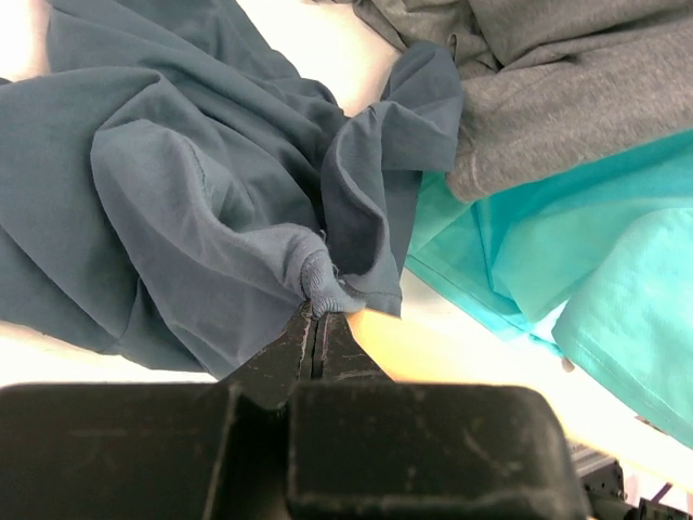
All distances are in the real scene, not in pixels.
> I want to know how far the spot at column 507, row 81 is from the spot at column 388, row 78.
They're about 0.111 meters apart.
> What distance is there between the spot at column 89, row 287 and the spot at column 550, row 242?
I get 0.351 meters.
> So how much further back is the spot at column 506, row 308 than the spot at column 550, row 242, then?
Just about 0.098 meters.
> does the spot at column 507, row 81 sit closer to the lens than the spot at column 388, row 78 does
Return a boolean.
True
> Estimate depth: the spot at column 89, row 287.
It's roughly 0.232 meters from the lens.
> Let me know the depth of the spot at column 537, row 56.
Estimated at 0.334 meters.
